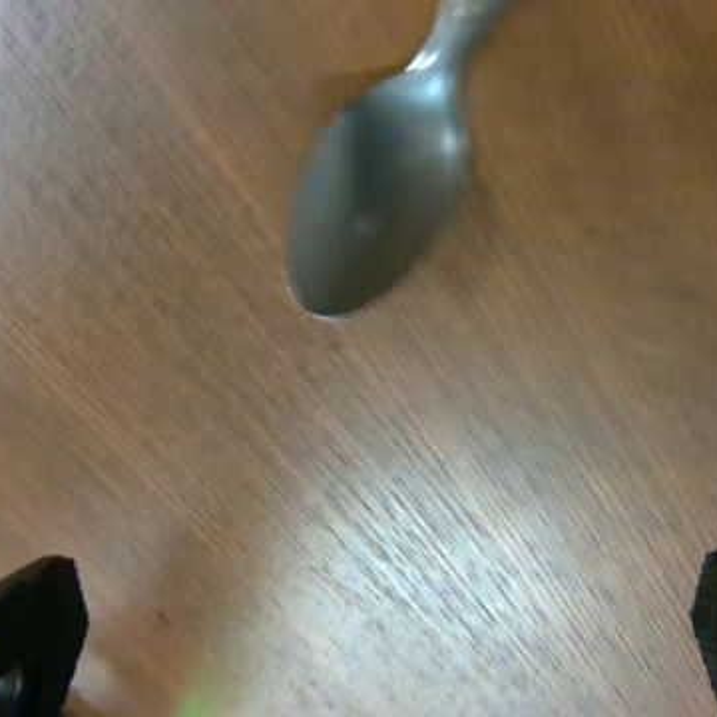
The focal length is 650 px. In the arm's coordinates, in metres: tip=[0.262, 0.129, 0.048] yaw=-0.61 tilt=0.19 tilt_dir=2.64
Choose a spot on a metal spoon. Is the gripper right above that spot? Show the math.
Metal spoon: pixel (385, 172)
Where the gripper would land: (440, 395)
Error right in the image: about -0.011 m
Error up in the image: about 0.049 m
Image right, in the arm's axes = (cos(yaw), sin(yaw)) = (cos(-0.61), sin(-0.61)) = (0.820, -0.573)
Image up, in the arm's axes = (-sin(yaw), cos(yaw)) = (0.573, 0.820)
Move = error right * image right + error up * image up = -0.011 * (0.820, -0.573) + 0.049 * (0.573, 0.820) = (0.019, 0.046) m
Target = tip + move = (0.262, 0.129) + (0.019, 0.046) = (0.281, 0.175) m
Length of the move = sqrt(0.019^2 + 0.046^2) = 0.050 m
Lined up (within 0.02 m)? 0.050 >= 0.02, so no
